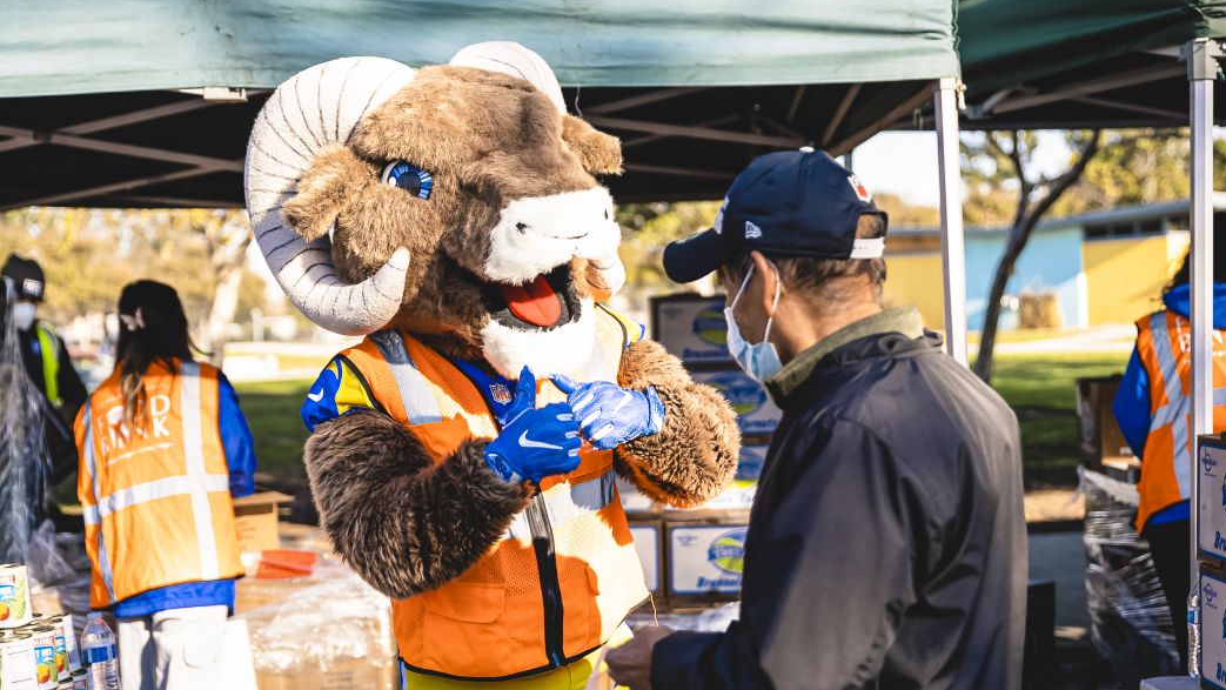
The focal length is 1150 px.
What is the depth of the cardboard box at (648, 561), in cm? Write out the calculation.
Edge pixels: (646, 522), (651, 593)
True size ≈ 31.0 cm
Size in pixels = √((651 − 646)² + (593 − 522)²) = 71 px
Distance from the camera = focal length × true size / size in pixels = 1150 × 31.0 / 71 = 502.1 cm
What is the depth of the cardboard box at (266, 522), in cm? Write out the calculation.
Edge pixels: (260, 492), (260, 552)
True size ≈ 28.1 cm
Size in pixels = 552 − 492 = 60 px
Distance from the camera = focal length × true size / size in pixels = 1150 × 28.1 / 60 = 538.6 cm
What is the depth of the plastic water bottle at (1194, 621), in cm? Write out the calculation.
Edge pixels: (1198, 576), (1198, 678)
True size ≈ 26.9 cm
Size in pixels = 678 − 576 = 102 px
Distance from the camera = focal length × true size / size in pixels = 1150 × 26.9 / 102 = 303.3 cm
